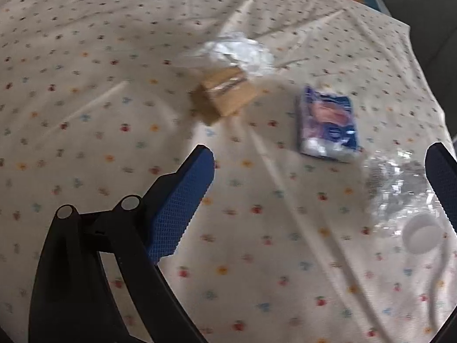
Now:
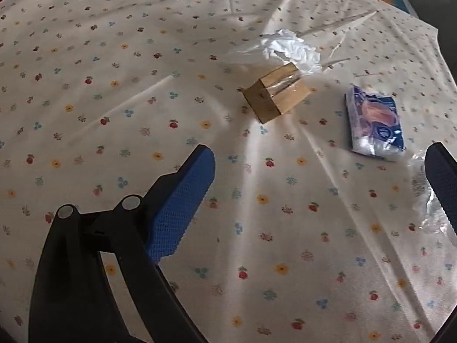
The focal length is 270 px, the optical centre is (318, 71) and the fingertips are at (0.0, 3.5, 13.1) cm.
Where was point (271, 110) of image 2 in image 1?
[215, 113]
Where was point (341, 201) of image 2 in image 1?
[287, 204]
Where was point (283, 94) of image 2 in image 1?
[226, 97]
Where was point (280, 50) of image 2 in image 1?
[227, 53]
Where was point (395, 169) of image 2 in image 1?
[348, 170]
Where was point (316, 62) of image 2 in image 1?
[268, 63]
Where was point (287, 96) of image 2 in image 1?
[230, 98]
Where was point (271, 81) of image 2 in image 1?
[213, 83]
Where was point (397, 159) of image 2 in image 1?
[351, 161]
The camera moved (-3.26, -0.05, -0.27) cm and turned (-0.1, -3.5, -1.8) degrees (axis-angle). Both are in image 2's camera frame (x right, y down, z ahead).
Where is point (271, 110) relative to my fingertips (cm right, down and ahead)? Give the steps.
Same point in image 1: (215, 113)
Lens distortion: too large to triangulate
Estimated depth ≈ 20.0 cm
Right of the camera = (x − centre x) × depth ÷ focal length = (271 − 318) × 20.0 ÷ 270 = -3.5 cm
Down from the camera = (y − centre y) × depth ÷ focal length = (110 − 71) × 20.0 ÷ 270 = 2.9 cm
From the fingertips = (right, down, depth) − fingertips = (-3.5, 2.9, 20.0) − (0.0, 3.5, 13.1) = (-3.5, -0.6, 6.9) cm
Between the fingers? no
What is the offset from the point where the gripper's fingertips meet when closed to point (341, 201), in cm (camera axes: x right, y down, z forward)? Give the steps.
Same point in image 1: (287, 204)
Lens distortion: too large to triangulate
Estimated depth ≈ 18.7 cm
Right of the camera ≈ 1.8 cm
Down from the camera ≈ 9.8 cm
From the fingertips = (right, down, depth) − fingertips = (1.8, 9.8, 18.7) − (0.0, 3.5, 13.1) = (1.8, 6.3, 5.6) cm
Between the fingers? no
